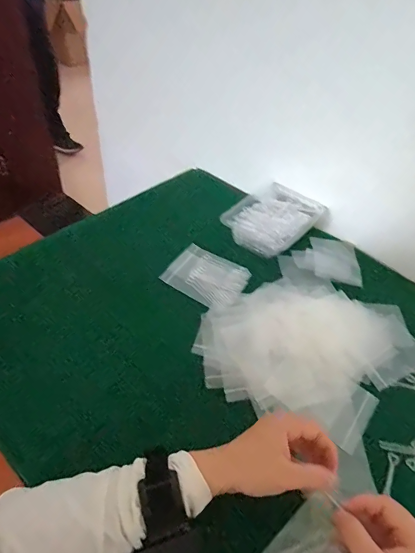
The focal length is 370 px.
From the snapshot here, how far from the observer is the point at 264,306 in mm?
543

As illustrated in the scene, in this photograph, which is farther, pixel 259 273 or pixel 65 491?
pixel 259 273

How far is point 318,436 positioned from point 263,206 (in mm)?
437

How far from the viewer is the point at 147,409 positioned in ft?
1.501

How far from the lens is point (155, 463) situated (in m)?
0.346

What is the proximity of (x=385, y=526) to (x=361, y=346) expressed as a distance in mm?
227

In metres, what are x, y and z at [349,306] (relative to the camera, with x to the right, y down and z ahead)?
(0.212, 0.045, 0.553)

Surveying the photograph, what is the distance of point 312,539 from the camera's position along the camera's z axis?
344 millimetres

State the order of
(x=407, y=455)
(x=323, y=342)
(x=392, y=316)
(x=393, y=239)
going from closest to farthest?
(x=407, y=455), (x=323, y=342), (x=392, y=316), (x=393, y=239)

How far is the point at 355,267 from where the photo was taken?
0.636 meters

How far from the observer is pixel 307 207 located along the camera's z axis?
687mm

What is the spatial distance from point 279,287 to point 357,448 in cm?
23.8

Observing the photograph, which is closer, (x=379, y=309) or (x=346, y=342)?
(x=346, y=342)

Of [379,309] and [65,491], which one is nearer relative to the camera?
[65,491]

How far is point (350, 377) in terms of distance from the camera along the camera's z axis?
474 mm

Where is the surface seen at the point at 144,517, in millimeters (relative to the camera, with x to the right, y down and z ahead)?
(-54, 208, 320)

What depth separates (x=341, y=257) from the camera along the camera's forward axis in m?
0.651

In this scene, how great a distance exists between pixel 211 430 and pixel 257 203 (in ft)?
1.355

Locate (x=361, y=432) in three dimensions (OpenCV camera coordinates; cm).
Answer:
(17.9, 18.1, 43.1)

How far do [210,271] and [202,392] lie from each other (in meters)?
0.215

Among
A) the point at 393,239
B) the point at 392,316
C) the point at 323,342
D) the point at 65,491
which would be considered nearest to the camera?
the point at 65,491

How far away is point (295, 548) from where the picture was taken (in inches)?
13.48

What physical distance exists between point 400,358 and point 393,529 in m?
0.242
